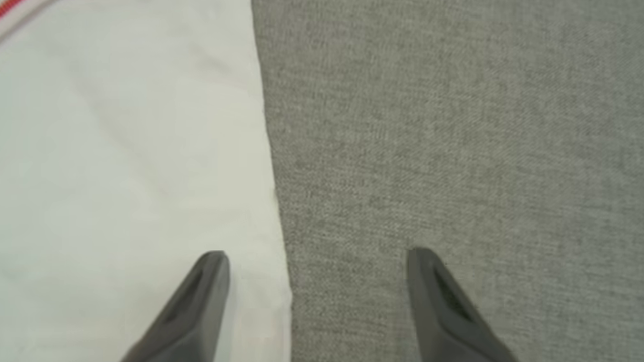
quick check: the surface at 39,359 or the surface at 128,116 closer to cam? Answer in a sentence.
The surface at 39,359 is closest.
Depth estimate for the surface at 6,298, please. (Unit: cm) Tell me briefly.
10.0 centimetres or so.
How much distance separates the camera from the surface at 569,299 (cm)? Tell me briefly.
12.3 centimetres from the camera.
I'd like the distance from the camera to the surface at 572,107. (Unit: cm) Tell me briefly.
Maybe 14.7 centimetres.
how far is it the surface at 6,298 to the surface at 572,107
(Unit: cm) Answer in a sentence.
My estimate is 16.9 centimetres.
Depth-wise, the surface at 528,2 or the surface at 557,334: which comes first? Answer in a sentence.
The surface at 557,334 is the nearer one.
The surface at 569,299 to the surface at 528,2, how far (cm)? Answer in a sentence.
That's roughly 10.2 centimetres.
